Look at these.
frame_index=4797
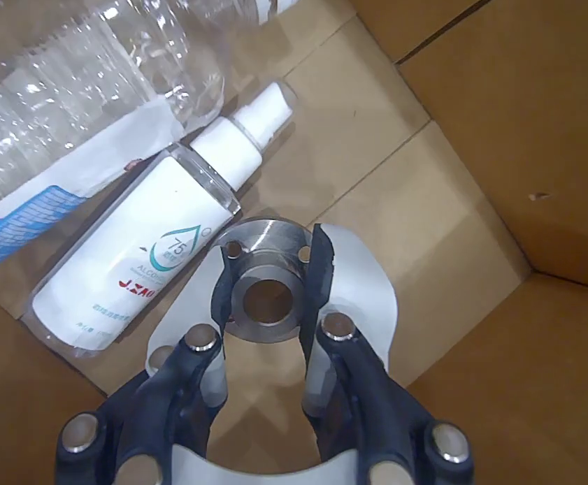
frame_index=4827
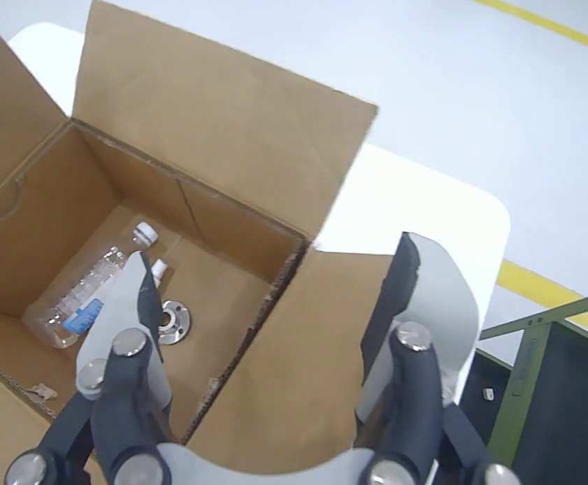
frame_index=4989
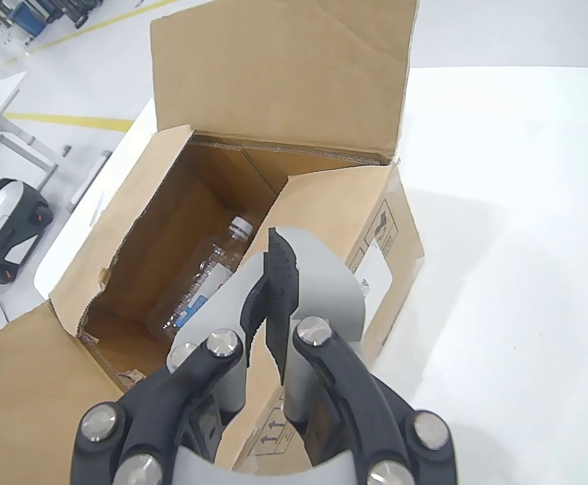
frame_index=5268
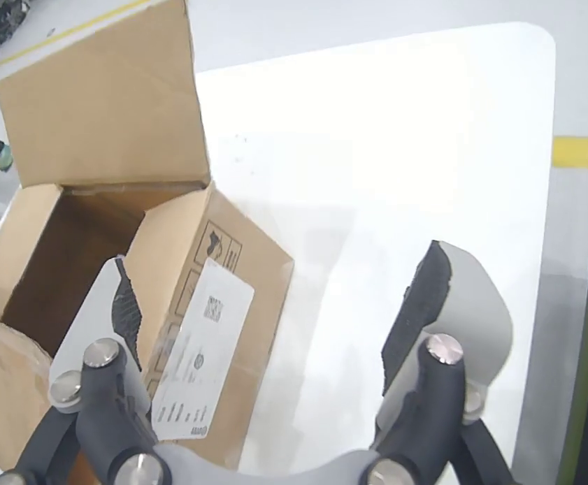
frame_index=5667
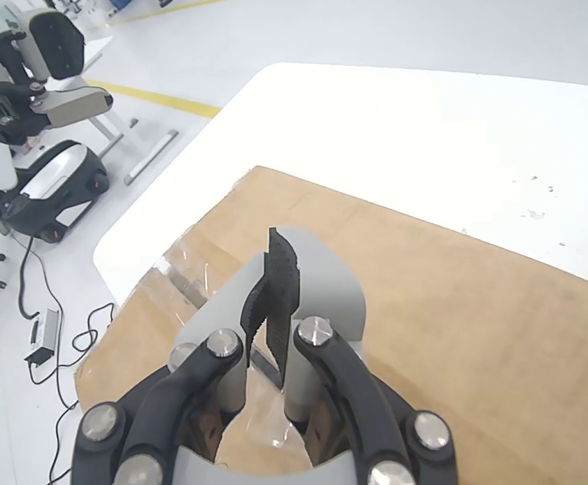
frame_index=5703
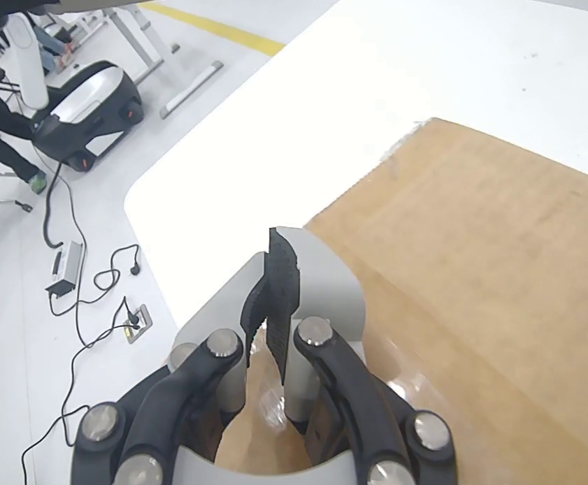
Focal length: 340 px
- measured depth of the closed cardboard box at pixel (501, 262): 4.5 inches.
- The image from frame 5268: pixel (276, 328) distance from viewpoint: 13.7 inches.
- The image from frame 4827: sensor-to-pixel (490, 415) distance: 32.1 inches.
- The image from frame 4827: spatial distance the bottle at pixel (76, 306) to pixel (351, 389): 13.5 inches.
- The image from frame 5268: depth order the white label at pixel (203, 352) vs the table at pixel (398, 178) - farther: The table.
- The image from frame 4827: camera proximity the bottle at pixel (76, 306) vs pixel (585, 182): The bottle at pixel (76, 306).
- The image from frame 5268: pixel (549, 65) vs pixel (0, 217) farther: Pixel (0, 217).
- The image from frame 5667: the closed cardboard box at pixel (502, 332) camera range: 5.7 inches.
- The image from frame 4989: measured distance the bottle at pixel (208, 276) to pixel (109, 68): 133.3 inches.
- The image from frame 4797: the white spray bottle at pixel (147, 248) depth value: 4.5 inches.
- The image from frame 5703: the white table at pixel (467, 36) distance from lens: 16.3 inches.
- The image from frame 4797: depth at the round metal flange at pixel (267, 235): 5.0 inches.
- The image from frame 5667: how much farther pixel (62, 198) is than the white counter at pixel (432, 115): 56.2 inches.
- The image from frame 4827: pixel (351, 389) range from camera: 7.4 inches.
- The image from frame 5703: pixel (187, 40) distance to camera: 94.0 inches.
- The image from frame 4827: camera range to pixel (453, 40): 62.8 inches.
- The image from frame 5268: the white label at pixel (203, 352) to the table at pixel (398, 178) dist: 10.3 inches.
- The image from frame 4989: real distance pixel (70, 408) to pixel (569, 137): 20.2 inches.
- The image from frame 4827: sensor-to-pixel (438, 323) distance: 3.6 inches.
